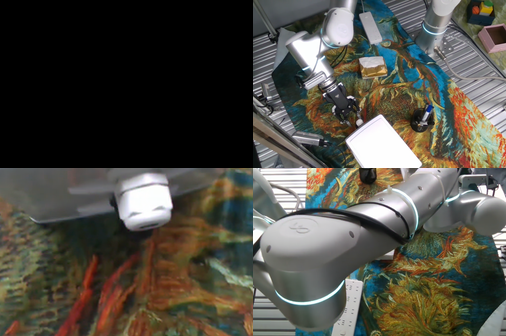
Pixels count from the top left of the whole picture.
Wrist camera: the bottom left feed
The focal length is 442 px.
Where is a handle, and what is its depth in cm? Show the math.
Pixel: (143, 204)
Edges: (137, 175), (149, 228)
Size in the image = √((149 − 137)² + (228 − 175)²) = 54 px
Physical size ≈ 2.8 cm
Distance from the camera = focal length × physical size / size in the image = 442 × 2.8 / 54 = 22.9 cm
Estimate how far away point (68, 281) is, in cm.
39.3
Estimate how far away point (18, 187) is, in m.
0.25
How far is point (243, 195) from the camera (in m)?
0.40
